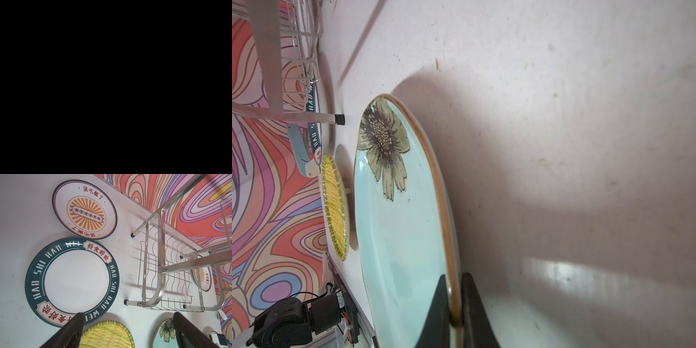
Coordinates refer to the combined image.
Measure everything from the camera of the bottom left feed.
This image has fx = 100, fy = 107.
Measured sideways from the fingers, the position of the green-lettered plate at x=75, y=280 is 13.0 cm left.
Relative to the camera, the green-lettered plate at x=75, y=280 sits at a depth of 25.1 cm.
